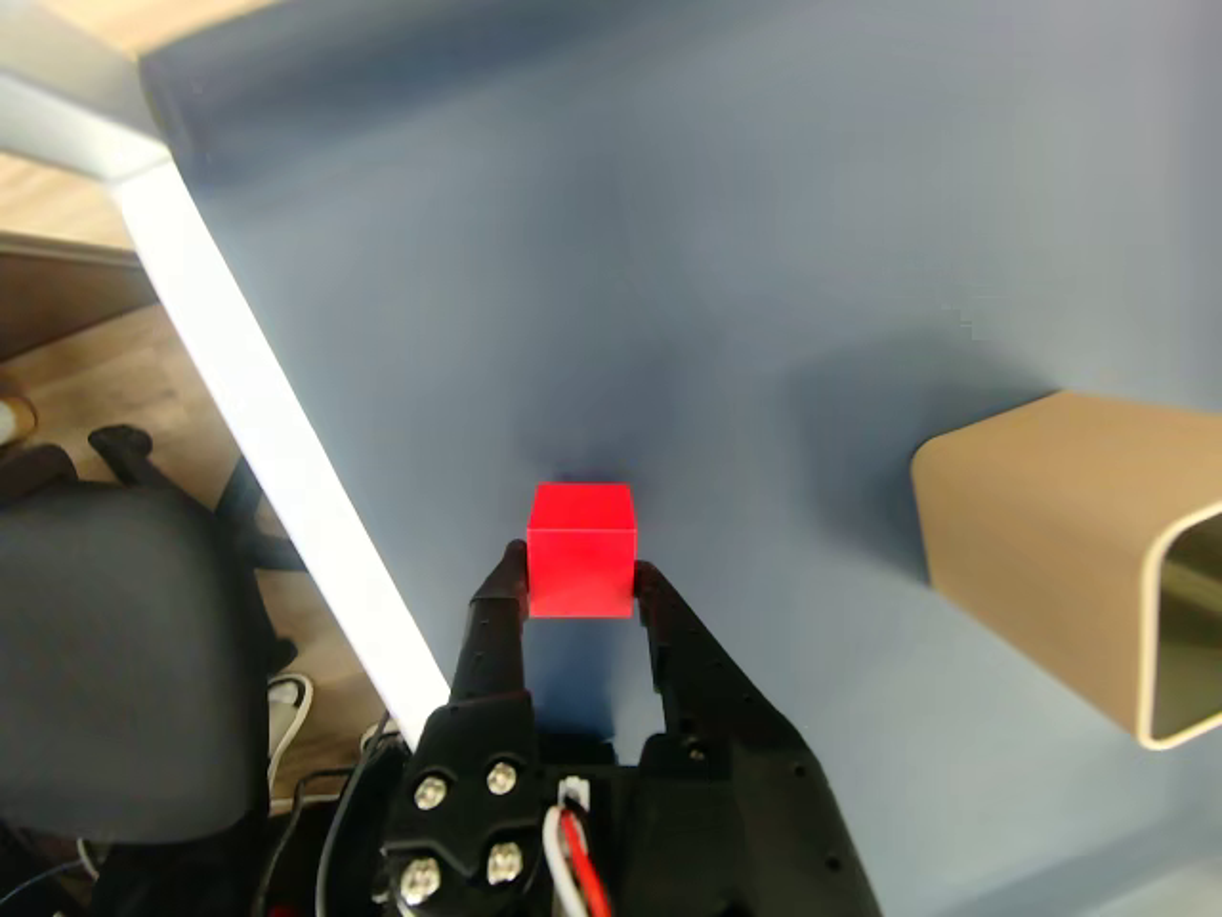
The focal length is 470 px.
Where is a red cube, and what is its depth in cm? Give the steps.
Pixel: (579, 551)
Endpoints: (581, 484), (581, 618)
Apparent size = 618 - 484 = 134 px
Physical size ≈ 4.3 cm
Distance from the camera = focal length * physical size / apparent size = 470 * 4.3 / 134 = 15.1 cm
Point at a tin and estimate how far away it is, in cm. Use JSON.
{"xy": [1070, 554], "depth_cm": 12.9}
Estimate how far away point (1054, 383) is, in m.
0.184
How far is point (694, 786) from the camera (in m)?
0.075
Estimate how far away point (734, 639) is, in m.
0.199
